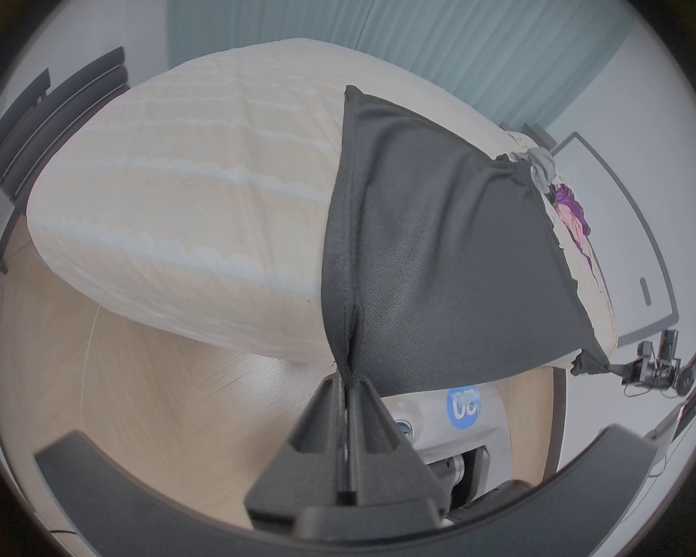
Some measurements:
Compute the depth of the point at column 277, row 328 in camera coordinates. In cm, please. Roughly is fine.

Roughly 15 centimetres.

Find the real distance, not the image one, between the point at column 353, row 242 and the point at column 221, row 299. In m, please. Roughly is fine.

Roughly 0.11 metres.

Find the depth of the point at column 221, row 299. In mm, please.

Roughly 127 millimetres.

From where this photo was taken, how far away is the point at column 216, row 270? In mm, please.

Roughly 116 millimetres.

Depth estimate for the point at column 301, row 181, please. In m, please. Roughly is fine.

Roughly 0.15 metres.

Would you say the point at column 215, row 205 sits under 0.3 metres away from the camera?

Yes.

